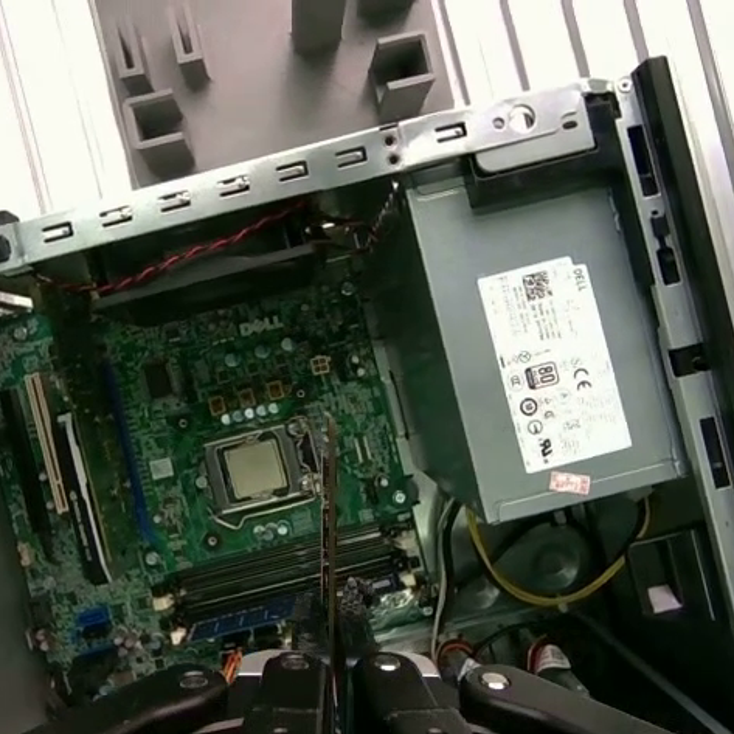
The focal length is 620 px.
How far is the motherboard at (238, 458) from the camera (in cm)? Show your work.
Physical span: about 24.5 cm
Edges: (8, 507), (396, 426)
Span in pixels = sqrt((396 - 8)^2 + (507 - 426)^2) = 396 px
Distance from the camera = focal length * physical span / span in pixels = 620 * 24.5 / 396 = 38.4 cm
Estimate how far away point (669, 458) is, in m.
0.235
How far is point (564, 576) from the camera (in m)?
0.387
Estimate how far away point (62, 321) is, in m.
0.323
